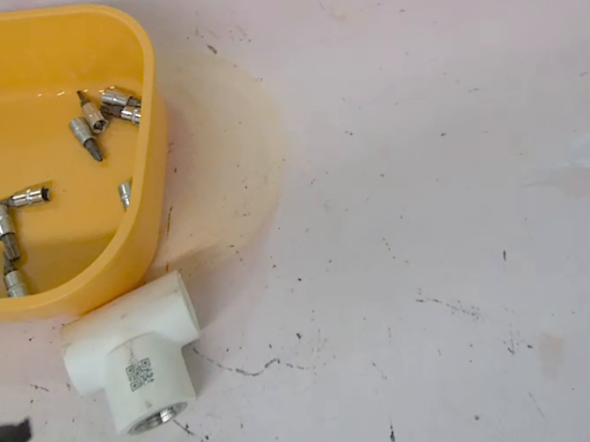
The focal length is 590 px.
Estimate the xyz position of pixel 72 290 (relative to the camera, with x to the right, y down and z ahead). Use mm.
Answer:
(-98, 26, 270)

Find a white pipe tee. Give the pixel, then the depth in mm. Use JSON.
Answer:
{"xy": [133, 351], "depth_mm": 288}

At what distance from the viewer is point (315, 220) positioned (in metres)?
0.34

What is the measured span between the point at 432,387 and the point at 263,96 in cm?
18.5

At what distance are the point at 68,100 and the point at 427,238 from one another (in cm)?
24.3

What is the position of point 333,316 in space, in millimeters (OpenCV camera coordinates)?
(20, 43, 319)

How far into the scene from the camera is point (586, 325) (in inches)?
11.90

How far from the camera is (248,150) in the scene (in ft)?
1.18

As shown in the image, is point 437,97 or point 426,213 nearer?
point 426,213

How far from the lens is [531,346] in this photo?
0.30 metres

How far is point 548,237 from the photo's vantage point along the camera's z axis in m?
0.32

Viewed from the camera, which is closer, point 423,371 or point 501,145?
point 423,371

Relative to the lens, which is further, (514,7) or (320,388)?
(514,7)

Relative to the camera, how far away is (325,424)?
0.994 feet

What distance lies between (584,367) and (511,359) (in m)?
0.03

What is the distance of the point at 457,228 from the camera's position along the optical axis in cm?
32.6

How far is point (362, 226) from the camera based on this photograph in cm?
33.4

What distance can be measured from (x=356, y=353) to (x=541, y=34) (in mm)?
218
